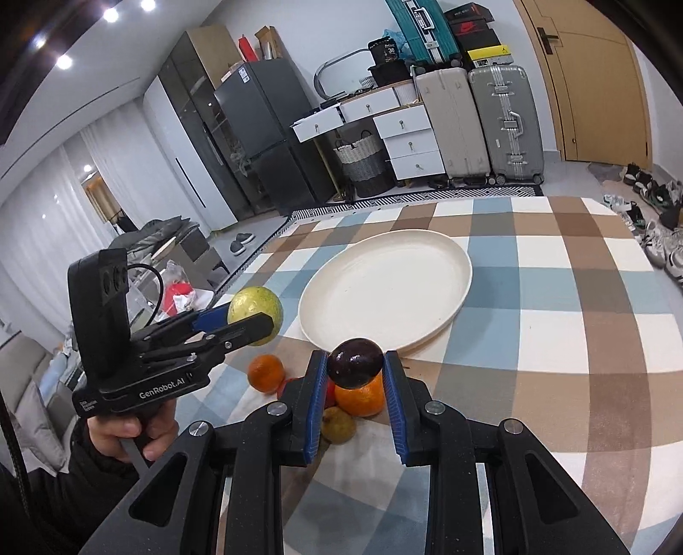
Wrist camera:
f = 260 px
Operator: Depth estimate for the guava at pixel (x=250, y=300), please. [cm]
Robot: 19.6 cm
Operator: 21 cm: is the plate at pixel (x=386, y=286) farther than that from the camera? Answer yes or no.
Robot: yes
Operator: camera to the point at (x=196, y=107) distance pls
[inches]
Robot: 71.8 in
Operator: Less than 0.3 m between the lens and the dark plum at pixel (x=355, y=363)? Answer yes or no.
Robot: yes
